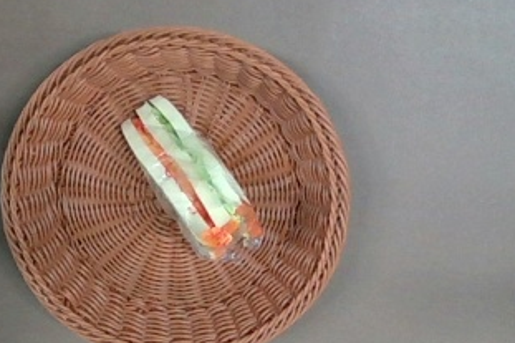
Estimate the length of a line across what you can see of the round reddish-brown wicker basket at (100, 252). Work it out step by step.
Physical size ≈ 29.3 cm
Edges: (2, 196), (350, 196)
Apparent size = 350 - 2 = 348 px
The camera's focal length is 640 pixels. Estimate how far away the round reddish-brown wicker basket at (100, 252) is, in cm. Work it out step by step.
Distance = focal length * physical size / apparent size = 640 * 29.3 / 348 = 53.9 cm
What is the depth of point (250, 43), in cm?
55.9
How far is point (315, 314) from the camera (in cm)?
61.6
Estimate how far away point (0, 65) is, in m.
0.58
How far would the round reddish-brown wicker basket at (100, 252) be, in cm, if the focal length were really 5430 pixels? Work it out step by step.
Distance = focal length * physical size / apparent size = 5430 * 29.3 / 348 = 457.2 cm
